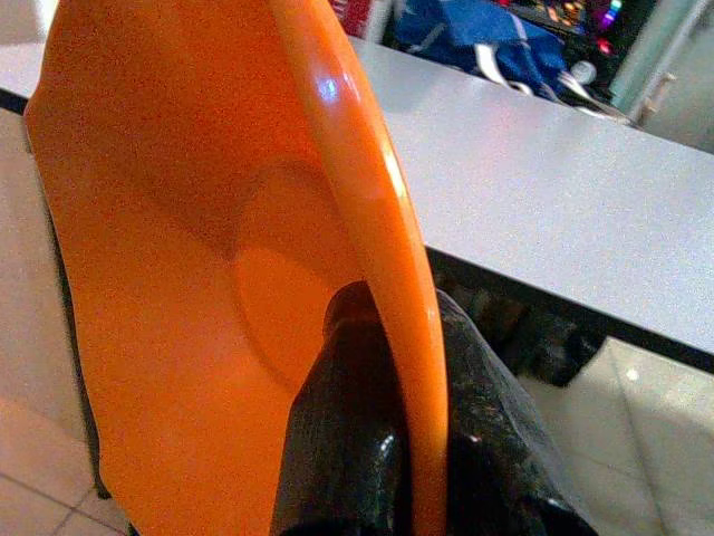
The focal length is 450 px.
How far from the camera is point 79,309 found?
175mm

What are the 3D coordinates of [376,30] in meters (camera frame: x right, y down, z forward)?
(0.049, -0.501, 0.977)

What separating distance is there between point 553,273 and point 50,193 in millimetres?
286

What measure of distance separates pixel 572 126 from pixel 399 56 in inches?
13.56

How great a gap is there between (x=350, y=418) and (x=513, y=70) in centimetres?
109.6

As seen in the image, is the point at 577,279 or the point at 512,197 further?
the point at 512,197

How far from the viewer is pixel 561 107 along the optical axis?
0.835 meters

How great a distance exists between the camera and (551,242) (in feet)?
1.129

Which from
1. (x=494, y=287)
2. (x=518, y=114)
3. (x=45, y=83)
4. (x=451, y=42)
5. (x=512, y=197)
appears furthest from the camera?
(x=451, y=42)

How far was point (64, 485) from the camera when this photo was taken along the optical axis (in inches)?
32.49

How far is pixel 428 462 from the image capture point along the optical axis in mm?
57

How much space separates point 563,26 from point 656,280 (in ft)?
3.415

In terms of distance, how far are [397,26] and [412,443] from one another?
1.111 meters

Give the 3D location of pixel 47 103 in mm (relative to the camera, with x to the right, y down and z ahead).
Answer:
(-101, -53, 151)

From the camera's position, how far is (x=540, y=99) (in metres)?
0.852

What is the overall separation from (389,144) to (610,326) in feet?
0.919

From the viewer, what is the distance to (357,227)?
58 millimetres

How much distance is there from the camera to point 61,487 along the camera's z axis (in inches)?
32.35

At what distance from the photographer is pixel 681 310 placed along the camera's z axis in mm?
307

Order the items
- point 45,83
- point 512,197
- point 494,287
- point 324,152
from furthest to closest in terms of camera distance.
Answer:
point 512,197 → point 494,287 → point 45,83 → point 324,152

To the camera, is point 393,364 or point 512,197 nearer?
point 393,364

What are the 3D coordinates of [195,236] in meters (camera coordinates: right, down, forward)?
(-0.056, -0.010, 0.162)

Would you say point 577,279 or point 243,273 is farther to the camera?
point 577,279
